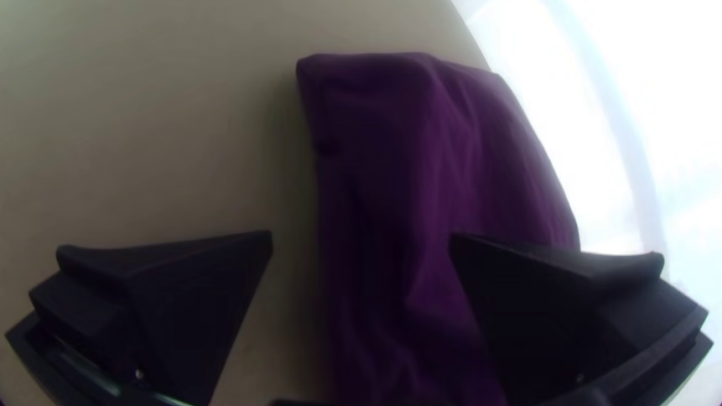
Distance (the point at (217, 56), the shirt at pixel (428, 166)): 13.0 centimeters
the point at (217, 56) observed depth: 13.3 centimeters
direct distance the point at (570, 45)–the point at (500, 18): 18.9 centimeters
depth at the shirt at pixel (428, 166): 10.4 centimeters
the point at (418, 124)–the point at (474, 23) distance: 66.9 centimeters
